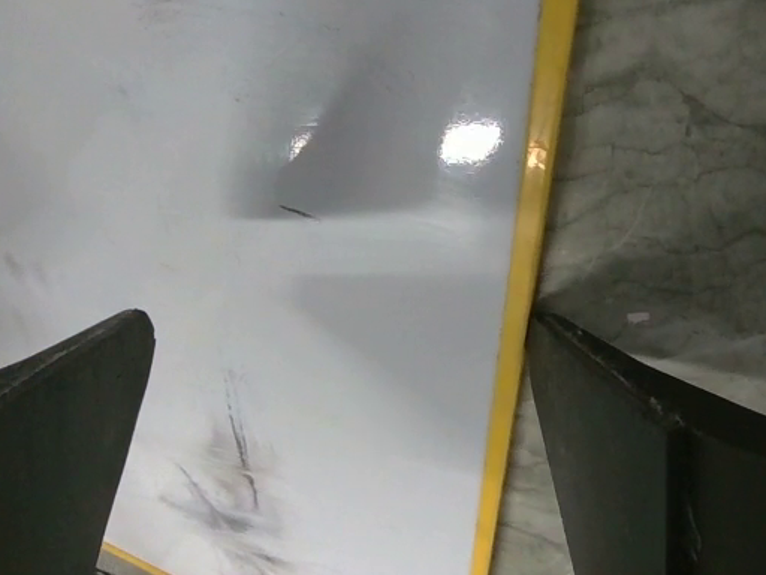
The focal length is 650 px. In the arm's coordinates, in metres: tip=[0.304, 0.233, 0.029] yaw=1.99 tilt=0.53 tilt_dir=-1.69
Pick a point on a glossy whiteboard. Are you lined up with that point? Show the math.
Glossy whiteboard: at (157, 99)
Where the gripper would land: (379, 279)
Offset right in the image ~ -0.061 m
Offset up in the image ~ 0.038 m
Image right, in the arm's axes = (cos(yaw), sin(yaw)) = (cos(1.99), sin(1.99)) = (-0.407, 0.913)
Image up, in the arm's axes = (-sin(yaw), cos(yaw)) = (-0.913, -0.407)
Move = offset right * image right + offset up * image up = -0.061 * (-0.407, 0.913) + 0.038 * (-0.913, -0.407) = (-0.010, -0.071) m
New position = tip + move = (0.304, 0.233) + (-0.010, -0.071) = (0.294, 0.162) m
Distance to move = sqrt((-0.010)**2 + (-0.071)**2) = 0.072 m
Lined up (within 0.02 m)? 0.072 >= 0.02, so no
